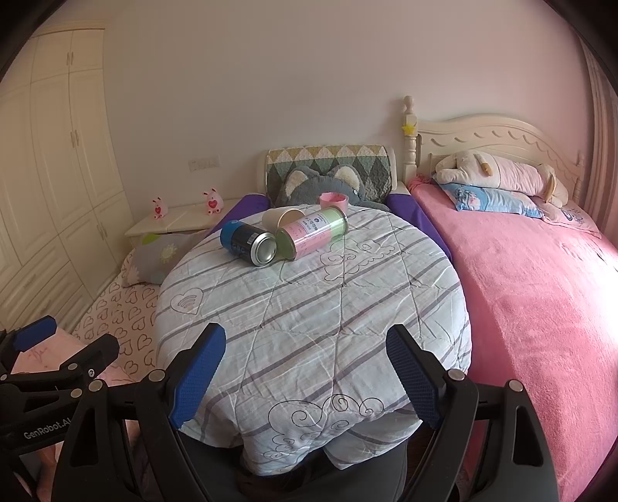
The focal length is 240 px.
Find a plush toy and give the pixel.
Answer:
(502, 174)

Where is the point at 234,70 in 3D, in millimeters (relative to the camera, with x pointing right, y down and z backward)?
(-424, -1187, -1047)

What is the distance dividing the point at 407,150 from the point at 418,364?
1397 millimetres

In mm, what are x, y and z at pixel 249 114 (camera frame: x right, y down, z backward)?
(-335, -919, -1219)

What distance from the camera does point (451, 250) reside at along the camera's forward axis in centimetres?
71.9

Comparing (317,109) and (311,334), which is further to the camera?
(317,109)

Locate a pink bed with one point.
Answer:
(541, 290)

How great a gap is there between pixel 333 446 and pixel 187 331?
26.8 cm

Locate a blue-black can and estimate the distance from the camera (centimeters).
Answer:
[249, 241], 41.3 centimeters

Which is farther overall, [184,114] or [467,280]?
[184,114]

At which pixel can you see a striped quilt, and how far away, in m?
[309,309], 0.336 m

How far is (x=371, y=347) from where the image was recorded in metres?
0.27

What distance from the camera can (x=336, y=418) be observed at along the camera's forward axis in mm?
214

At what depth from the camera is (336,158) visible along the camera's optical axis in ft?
3.80

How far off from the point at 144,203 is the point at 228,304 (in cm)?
193.7

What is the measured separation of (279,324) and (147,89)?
194.6 centimetres

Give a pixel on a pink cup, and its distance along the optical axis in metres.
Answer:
[334, 202], 0.493 metres

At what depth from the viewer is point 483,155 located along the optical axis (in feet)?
3.02

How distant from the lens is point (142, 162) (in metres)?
1.47

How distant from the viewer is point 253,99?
1159 mm

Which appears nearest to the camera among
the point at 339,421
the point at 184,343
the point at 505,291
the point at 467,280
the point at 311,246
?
the point at 339,421

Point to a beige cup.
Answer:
[282,219]

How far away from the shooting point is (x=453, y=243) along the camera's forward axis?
2.370ft
